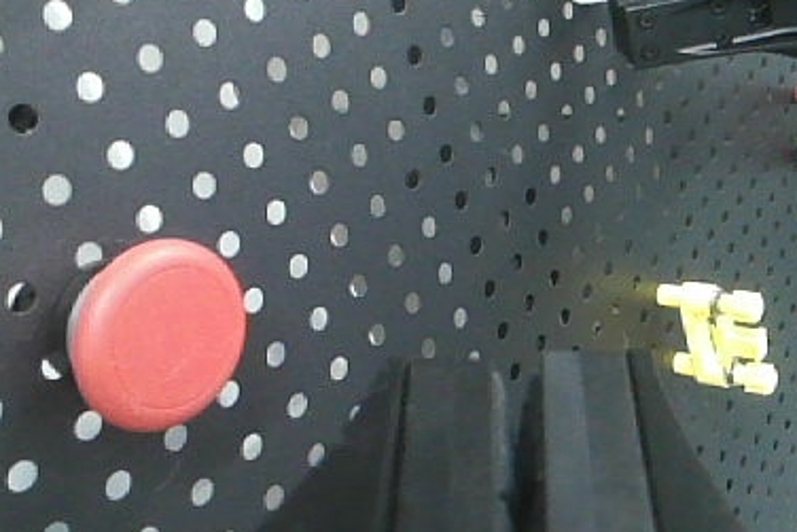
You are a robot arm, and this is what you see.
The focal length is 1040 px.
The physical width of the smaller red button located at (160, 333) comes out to 0.039 m.
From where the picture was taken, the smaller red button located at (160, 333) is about 0.216 m away.
